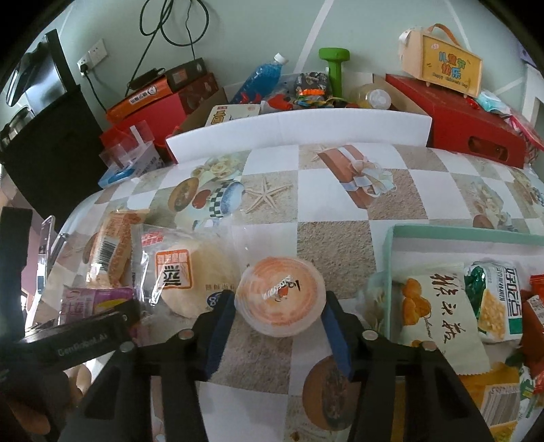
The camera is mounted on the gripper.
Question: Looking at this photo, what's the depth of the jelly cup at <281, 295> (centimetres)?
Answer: Approximately 10.6 cm.

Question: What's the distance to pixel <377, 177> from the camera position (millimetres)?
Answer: 185 mm.

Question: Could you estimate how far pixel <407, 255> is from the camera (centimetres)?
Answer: Pixel <407, 255> sits about 13.4 cm away.

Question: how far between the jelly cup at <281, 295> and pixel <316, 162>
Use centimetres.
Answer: Just about 15.8 cm.

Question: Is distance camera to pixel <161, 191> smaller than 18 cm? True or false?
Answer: False.

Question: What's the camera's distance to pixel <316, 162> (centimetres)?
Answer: The camera is 21.0 cm from pixel <316, 162>.

